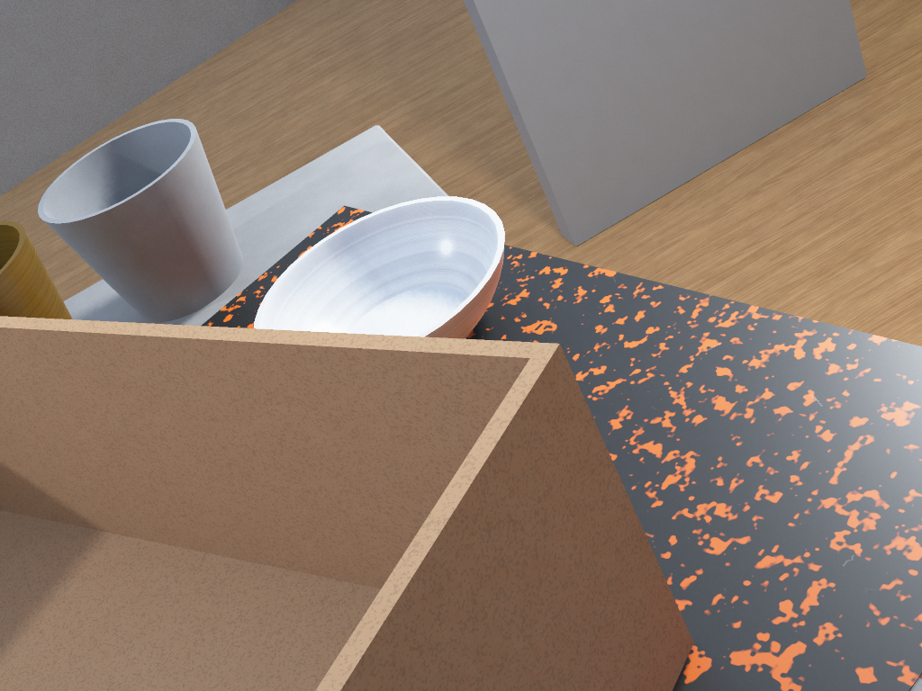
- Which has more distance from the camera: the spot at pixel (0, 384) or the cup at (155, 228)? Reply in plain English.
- The cup at (155, 228), by depth.
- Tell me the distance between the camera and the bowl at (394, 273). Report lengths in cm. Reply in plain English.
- Maybe 58.8cm.
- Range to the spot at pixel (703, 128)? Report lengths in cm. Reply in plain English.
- I'd estimate 223.1cm.
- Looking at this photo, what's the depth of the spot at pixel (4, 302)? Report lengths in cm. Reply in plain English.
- Estimated at 54.8cm.
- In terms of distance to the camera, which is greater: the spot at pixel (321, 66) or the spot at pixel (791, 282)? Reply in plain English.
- The spot at pixel (321, 66) is the more distant one.
